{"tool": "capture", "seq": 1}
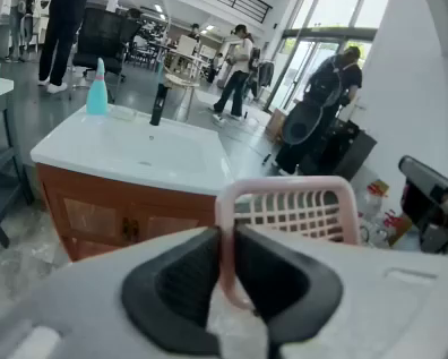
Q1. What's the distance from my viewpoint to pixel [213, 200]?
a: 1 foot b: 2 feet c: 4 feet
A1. b

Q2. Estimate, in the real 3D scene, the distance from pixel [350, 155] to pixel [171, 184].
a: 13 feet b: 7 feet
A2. b

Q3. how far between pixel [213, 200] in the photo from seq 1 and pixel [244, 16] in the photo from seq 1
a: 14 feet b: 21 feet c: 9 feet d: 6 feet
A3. b

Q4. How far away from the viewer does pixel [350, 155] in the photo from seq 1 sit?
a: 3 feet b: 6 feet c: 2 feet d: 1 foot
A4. b

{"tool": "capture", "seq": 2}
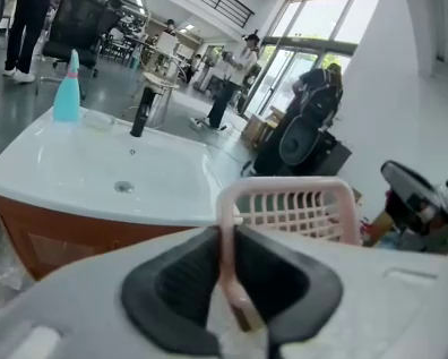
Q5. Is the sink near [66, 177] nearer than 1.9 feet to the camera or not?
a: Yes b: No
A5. a

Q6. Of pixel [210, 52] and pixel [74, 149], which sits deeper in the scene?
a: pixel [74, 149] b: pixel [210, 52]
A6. b

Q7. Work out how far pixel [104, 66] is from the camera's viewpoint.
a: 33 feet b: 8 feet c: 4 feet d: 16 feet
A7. b

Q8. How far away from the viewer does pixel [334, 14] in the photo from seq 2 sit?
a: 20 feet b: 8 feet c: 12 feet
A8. b

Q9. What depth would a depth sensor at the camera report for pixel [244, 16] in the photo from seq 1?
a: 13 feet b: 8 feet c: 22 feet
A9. a

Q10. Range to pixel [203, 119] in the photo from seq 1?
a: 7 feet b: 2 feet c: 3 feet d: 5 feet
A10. a

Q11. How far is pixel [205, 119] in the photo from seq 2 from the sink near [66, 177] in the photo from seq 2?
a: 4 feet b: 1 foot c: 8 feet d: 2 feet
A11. c

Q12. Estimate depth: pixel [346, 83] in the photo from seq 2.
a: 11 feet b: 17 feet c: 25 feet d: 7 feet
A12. d

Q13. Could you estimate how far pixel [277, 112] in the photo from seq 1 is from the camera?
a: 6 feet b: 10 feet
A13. b

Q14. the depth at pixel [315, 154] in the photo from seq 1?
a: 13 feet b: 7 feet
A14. b

